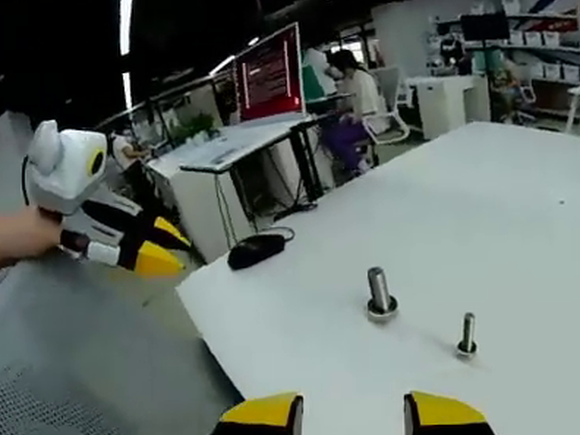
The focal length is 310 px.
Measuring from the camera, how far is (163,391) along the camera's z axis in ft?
1.137

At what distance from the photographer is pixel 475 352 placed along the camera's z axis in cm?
23.9

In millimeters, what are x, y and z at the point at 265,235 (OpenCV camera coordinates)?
(-46, 33, 588)

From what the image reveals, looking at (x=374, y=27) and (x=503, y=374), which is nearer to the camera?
(x=503, y=374)

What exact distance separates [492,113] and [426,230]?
3.932 m

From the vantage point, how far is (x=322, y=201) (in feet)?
2.343

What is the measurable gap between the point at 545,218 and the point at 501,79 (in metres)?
4.041

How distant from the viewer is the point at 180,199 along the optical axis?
2135mm

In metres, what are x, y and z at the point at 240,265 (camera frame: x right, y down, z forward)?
(-0.090, 0.085, 0.552)

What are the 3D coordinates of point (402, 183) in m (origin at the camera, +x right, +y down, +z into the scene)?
(0.252, -0.081, 0.672)

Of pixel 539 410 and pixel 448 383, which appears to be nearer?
pixel 539 410

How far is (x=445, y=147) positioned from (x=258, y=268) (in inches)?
26.35

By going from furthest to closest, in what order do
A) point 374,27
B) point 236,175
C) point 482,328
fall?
point 374,27
point 236,175
point 482,328

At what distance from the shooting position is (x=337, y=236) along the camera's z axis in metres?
0.547

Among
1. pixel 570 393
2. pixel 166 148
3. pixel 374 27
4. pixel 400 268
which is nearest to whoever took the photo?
pixel 570 393

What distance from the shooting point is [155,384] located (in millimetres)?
362

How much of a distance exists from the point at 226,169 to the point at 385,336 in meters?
0.455

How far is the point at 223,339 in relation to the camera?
1.312 ft

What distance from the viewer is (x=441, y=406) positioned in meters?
0.075

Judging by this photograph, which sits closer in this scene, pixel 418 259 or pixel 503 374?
pixel 503 374

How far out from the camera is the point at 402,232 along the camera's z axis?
49.1 centimetres

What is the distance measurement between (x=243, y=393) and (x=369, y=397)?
142 mm

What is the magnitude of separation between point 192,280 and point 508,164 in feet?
2.501
